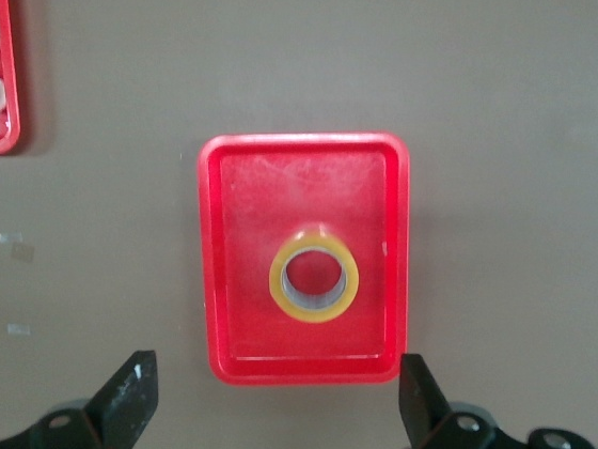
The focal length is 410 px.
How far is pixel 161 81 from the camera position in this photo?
534mm

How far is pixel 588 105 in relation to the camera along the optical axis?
1.709 feet

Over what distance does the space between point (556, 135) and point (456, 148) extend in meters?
0.134

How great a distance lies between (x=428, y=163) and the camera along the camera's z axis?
1.771 feet

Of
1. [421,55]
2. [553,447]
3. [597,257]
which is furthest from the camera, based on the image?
[597,257]

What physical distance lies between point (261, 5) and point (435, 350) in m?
0.518

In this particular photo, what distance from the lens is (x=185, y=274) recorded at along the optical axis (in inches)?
22.66

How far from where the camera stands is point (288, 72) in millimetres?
527

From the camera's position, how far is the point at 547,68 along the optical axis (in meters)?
0.515

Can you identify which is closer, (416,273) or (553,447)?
(553,447)

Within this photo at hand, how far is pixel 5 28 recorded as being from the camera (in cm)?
50.4

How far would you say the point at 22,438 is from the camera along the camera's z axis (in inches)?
4.28

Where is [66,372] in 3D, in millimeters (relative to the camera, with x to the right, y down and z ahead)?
(-334, 213, 604)

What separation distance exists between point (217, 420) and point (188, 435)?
5.0cm

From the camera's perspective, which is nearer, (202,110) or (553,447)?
(553,447)

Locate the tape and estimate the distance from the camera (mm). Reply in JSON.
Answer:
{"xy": [314, 274], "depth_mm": 570}

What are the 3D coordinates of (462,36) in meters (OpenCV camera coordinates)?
(0.209, -0.239, 0.512)

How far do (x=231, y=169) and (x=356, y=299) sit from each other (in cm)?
24.6
